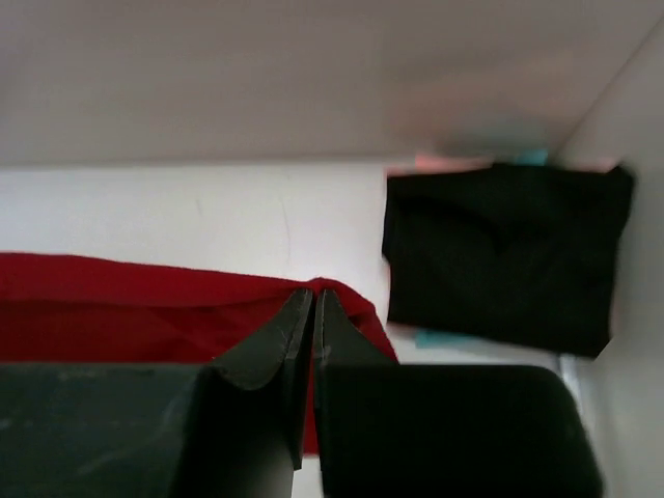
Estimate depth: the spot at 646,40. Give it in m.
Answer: 0.382
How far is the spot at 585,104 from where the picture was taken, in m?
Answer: 0.474
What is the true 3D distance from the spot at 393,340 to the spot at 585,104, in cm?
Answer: 36.1
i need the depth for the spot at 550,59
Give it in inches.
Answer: 16.4
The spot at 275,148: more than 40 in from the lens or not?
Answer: no
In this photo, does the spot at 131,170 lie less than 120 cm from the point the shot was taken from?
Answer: yes
